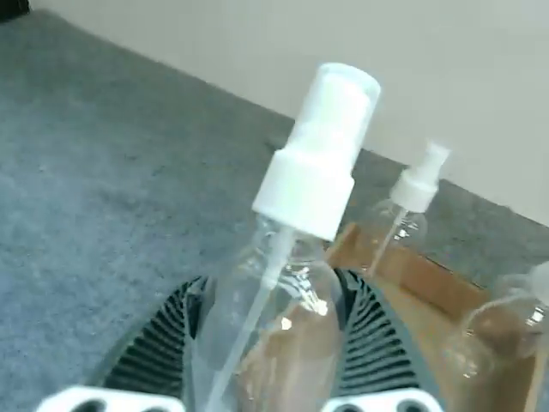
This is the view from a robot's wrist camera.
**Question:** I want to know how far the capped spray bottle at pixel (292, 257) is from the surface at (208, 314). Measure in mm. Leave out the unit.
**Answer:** 30

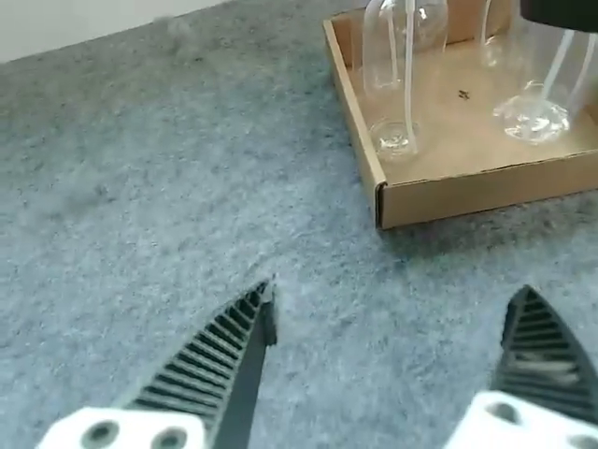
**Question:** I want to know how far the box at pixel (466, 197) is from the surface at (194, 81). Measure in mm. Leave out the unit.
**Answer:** 229

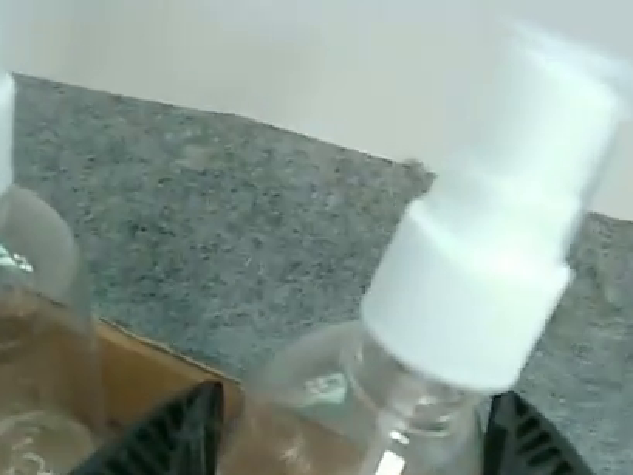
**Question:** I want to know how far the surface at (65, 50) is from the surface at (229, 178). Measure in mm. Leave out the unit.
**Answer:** 89

